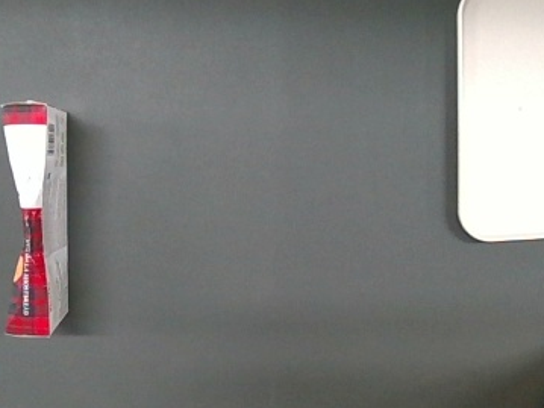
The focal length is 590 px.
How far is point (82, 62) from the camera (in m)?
0.60
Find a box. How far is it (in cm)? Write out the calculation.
Location: (35, 220)
Edges: (34, 102), (36, 337)
Apparent span = sqrt((36 - 34)**2 + (337 - 102)**2) = 235 px
Real span ~ 21.0 cm
Distance from the camera = focal length * real span / apparent span = 590 * 21.0 / 235 = 52.7 cm
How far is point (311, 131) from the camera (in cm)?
60.9
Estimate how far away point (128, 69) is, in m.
0.60
